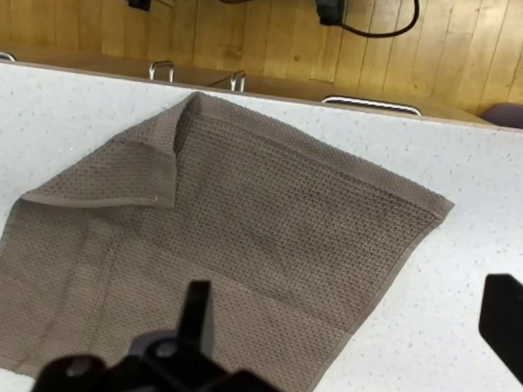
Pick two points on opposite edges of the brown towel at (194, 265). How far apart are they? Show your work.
Actual size: about 33.4 cm
Edges: (21, 199), (357, 327)
Size in pixels = sqrt((357 - 21)^2 + (327 - 199)^2) = 360 px
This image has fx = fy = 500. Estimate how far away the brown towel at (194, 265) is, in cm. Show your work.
Depth = focal length * actual size / size in pixels = 500 * 33.4 / 360 = 46.4 cm
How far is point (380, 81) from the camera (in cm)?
119.2
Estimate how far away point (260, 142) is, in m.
0.42
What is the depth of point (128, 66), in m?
1.09
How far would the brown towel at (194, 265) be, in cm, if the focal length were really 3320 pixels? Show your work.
Depth = focal length * actual size / size in pixels = 3320 * 33.4 / 360 = 308.0 cm
